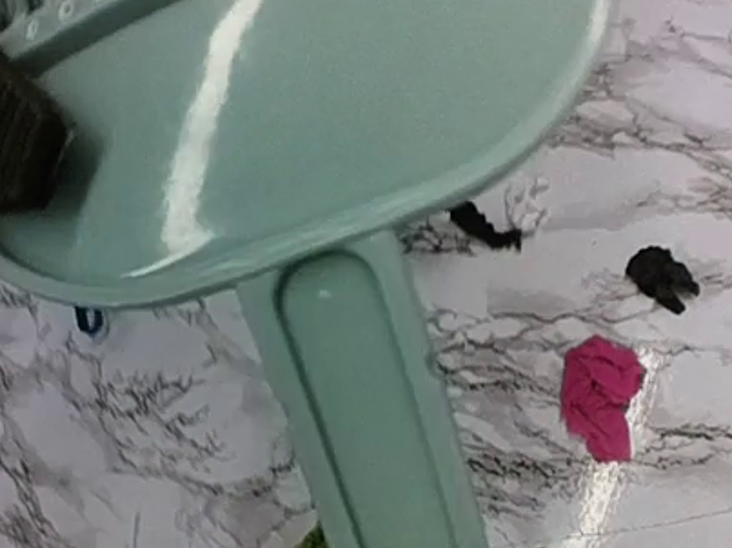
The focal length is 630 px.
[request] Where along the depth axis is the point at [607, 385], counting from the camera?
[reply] 321 millimetres.
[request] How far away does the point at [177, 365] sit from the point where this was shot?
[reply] 439 millimetres.
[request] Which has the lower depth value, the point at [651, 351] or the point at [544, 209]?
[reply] The point at [651, 351].
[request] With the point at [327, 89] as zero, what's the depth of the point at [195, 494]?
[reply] 298 millimetres.
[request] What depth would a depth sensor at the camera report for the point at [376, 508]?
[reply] 84 millimetres.
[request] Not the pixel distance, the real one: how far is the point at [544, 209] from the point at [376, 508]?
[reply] 348 millimetres.
